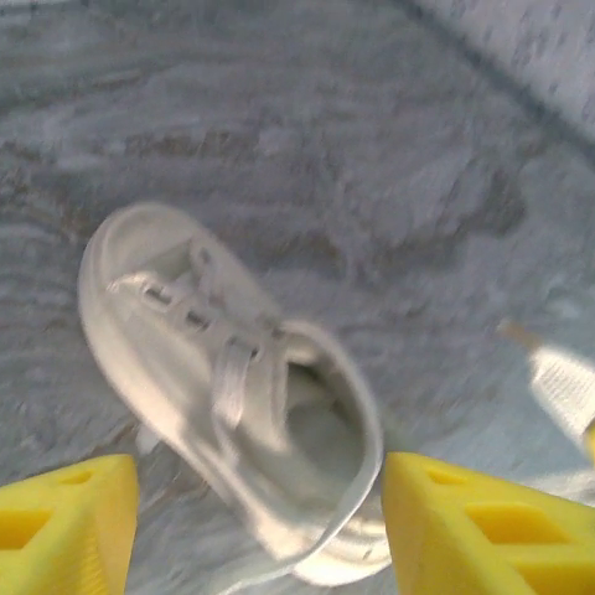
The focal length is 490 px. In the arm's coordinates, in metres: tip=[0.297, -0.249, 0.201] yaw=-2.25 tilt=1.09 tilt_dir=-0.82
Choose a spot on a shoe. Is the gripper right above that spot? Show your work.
Shoe: at (253, 393)
Where the gripper would land: (169, 580)
Offset right in the image: about 0.023 m
Offset up in the image: about 0.066 m
Image right, in the arm's axes = (cos(yaw), sin(yaw)) = (cos(-2.25), sin(-2.25)) = (-0.628, -0.778)
Image up, in the arm's axes = (-sin(yaw), cos(yaw)) = (0.778, -0.628)
Move = offset right * image right + offset up * image up = 0.023 * (-0.628, -0.778) + 0.066 * (0.778, -0.628) = (0.037, -0.059) m
New position = tip + move = (0.297, -0.249) + (0.037, -0.059) = (0.334, -0.308) m
Distance to move = sqrt(0.037^2 + (-0.059)^2) = 0.070 m
Lined up (within 0.02 m)? 0.070 >= 0.02, so no
